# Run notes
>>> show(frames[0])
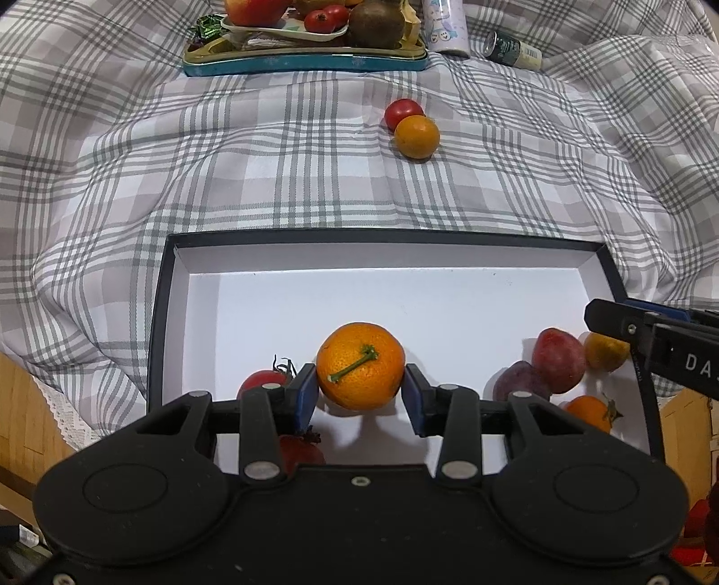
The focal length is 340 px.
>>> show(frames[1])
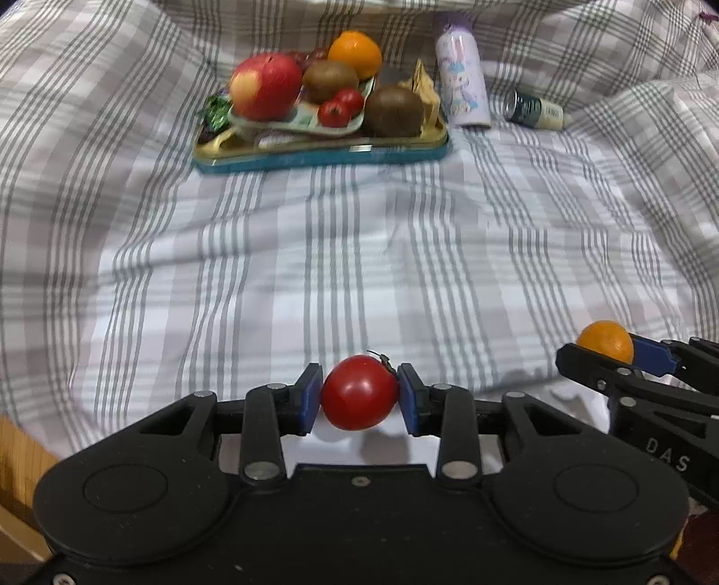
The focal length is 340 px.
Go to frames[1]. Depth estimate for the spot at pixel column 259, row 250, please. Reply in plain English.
I'd say 29.1 cm.
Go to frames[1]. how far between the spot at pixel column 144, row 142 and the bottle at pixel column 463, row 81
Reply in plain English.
roughly 42.4 cm
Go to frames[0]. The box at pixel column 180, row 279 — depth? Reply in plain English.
It's 18.3 cm away.
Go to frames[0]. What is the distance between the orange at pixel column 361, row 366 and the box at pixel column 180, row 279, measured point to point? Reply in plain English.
That's roughly 12.6 cm.
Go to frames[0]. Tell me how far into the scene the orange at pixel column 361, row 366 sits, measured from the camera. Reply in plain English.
Looks like 13.9 cm.
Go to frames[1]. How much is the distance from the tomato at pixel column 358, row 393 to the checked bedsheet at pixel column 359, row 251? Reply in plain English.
About 18.8 cm.
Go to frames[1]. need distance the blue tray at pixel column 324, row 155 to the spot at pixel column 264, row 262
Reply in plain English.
Looks like 14.4 cm.
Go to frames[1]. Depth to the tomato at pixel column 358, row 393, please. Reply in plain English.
It's roughly 13.1 cm from the lens.
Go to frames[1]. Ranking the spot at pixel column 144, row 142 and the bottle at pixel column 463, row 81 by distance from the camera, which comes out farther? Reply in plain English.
Farther: the bottle at pixel column 463, row 81
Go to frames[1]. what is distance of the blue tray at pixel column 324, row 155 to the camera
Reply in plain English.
The depth is 34.4 cm.
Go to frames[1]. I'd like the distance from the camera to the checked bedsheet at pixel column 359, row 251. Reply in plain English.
30.2 cm or so.
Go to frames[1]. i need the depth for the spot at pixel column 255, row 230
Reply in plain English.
Estimated at 28.6 cm.
